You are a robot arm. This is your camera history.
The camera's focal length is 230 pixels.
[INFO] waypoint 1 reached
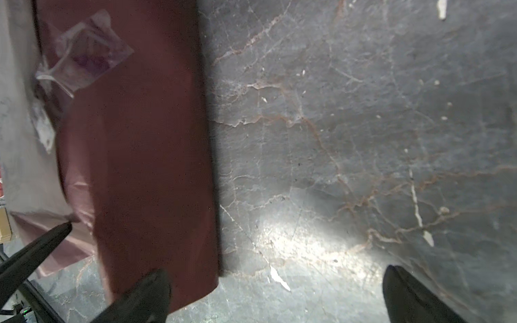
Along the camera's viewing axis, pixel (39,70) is 106 mm out.
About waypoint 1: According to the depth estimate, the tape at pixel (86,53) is 107 mm from the camera.
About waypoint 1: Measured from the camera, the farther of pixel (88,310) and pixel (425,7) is pixel (88,310).
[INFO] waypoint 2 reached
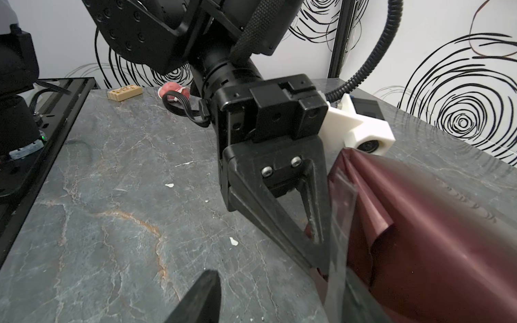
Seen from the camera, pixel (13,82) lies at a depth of 278 mm.
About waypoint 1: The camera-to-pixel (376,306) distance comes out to 112 mm.
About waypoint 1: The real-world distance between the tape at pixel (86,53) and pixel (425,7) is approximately 149 mm.
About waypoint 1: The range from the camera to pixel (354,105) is 107 mm.
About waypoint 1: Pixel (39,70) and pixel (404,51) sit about 159 mm from each other.
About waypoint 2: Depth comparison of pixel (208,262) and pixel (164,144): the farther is pixel (164,144).
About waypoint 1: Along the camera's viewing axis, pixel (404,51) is 93 mm out.
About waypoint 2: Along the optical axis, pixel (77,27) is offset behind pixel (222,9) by 356 mm.
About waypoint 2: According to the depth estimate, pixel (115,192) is 293 mm from the camera.
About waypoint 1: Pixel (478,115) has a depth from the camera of 81 mm.
